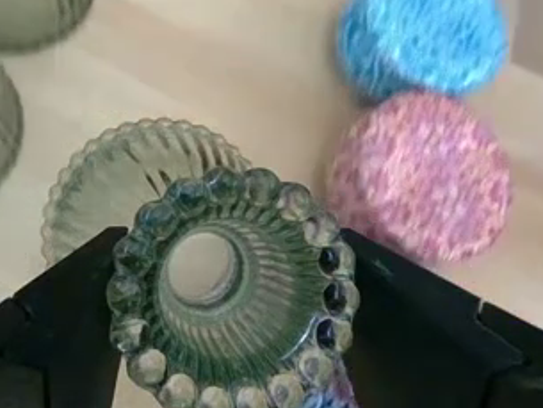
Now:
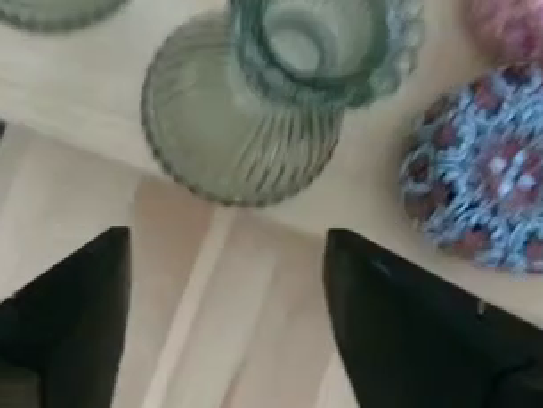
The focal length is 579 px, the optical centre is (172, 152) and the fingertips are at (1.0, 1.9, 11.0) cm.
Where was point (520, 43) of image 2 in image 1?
[365, 234]
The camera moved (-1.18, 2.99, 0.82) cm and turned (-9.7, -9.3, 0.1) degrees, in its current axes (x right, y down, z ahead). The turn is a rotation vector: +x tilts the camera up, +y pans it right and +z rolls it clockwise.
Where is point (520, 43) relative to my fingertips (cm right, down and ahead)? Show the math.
In image 1: (365, 234)
Lens distortion: small
Without the rotation = (365, 234) rotated by (9.7, 9.3, -0.1) degrees = (474, 137)
Disparity in y = 137 - 43 = 94 px
Pixels from centre = 137 - 152 = -15 px
Depth = (focal length * move down - pixels from centre * move ahead) / disparity = (579 * 2.99 - (-15) * 0.82) / 94 = (1731.21 - (-12.3)) / 94 = 1743.51 / 94 = 18.5 cm
Right of the camera ≈ 11.3 cm
Down from the camera ≈ -3.5 cm
From the fingertips = (right, down, depth) - fingertips = (11.3, -3.5, 18.5) - (1.0, 1.9, 11.0) = (10.3, -5.4, 7.5) cm
Is that point where the fingertips would close? no
